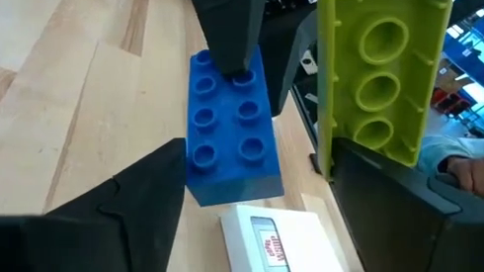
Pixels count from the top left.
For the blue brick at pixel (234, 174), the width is 0.03 meters.
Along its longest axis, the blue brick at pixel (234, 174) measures 0.05 meters.
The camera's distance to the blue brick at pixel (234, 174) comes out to 0.10 meters.
